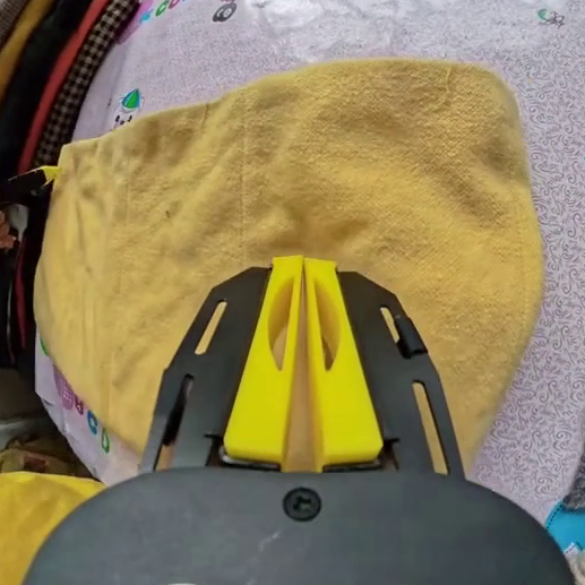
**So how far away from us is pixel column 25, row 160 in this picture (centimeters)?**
59.2 centimeters

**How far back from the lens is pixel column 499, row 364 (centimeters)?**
14.7 centimeters

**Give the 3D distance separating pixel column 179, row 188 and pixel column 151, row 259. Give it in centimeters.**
7.2 centimeters

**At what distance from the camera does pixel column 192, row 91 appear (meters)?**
0.378 meters

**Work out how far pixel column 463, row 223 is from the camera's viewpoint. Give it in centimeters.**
16.9 centimeters

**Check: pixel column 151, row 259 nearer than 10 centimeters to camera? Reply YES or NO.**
NO

